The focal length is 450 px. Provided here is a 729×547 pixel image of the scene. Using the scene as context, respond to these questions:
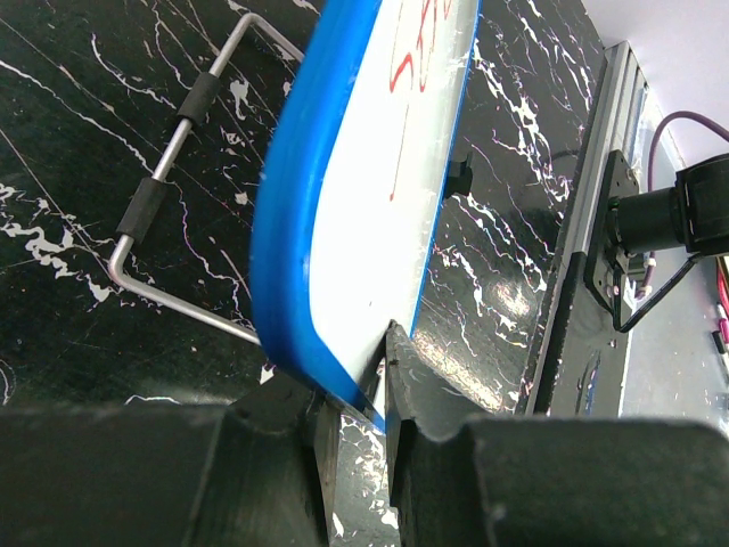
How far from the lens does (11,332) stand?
155 mm

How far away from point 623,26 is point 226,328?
0.686 m

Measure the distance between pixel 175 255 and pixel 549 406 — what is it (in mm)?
316

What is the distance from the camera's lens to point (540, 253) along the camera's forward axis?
39.6cm

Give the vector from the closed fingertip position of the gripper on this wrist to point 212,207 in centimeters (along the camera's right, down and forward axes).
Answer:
(-7.0, -5.2, 5.8)

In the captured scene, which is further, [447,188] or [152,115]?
[447,188]

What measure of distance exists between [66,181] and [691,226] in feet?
1.599

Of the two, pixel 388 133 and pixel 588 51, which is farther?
pixel 588 51

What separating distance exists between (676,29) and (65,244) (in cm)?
74.6

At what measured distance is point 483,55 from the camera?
1.235ft

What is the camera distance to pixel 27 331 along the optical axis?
15.8 centimetres

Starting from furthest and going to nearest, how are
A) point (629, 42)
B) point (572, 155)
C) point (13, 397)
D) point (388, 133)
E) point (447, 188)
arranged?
point (629, 42) > point (572, 155) > point (447, 188) > point (13, 397) > point (388, 133)

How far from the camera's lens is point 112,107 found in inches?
7.28

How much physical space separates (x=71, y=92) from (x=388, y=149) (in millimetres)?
161

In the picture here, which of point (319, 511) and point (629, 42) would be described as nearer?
point (319, 511)

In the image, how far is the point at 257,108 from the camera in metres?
0.230

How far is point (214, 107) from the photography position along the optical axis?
0.703 feet

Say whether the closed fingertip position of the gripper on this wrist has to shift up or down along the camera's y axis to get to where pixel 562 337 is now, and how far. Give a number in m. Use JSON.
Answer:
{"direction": "down", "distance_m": 0.035}

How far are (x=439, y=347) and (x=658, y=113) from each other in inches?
24.90

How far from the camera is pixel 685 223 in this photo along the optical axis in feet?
1.368

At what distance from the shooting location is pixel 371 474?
0.809 ft

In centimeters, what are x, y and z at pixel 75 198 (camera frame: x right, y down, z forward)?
(-11.4, -3.1, 17.2)

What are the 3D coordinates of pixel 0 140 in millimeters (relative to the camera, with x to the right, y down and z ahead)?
(-133, -50, 160)

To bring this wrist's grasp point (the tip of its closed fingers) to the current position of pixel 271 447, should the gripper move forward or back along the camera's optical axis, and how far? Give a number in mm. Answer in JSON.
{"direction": "back", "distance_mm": 99}

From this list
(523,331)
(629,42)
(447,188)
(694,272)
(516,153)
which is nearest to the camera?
(447,188)

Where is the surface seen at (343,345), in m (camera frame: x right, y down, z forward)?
(-0.004, 0.012, 0.078)

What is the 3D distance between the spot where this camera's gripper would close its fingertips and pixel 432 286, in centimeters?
15.6
